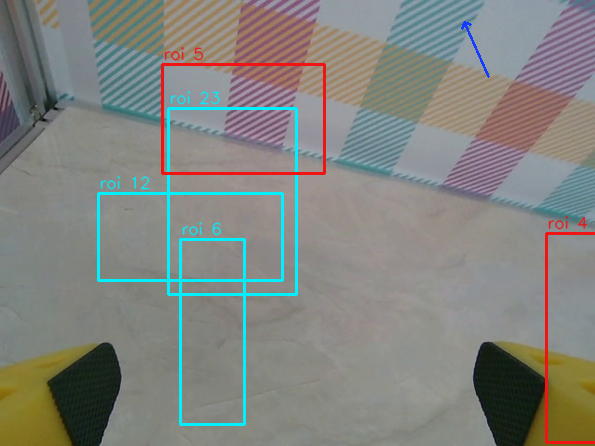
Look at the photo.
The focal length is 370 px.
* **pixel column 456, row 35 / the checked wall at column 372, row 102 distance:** 12.2 centimeters
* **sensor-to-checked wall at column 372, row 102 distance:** 48.7 centimeters
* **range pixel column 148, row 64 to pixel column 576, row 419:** 52.0 centimeters
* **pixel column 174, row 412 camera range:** 26.7 centimeters
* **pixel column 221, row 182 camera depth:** 43.7 centimeters
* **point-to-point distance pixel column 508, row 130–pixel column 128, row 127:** 51.2 centimeters
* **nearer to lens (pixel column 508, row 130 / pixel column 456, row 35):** pixel column 456, row 35
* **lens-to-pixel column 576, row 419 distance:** 6.1 centimeters
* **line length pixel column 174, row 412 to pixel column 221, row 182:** 25.4 centimeters
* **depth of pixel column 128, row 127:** 45.9 centimeters
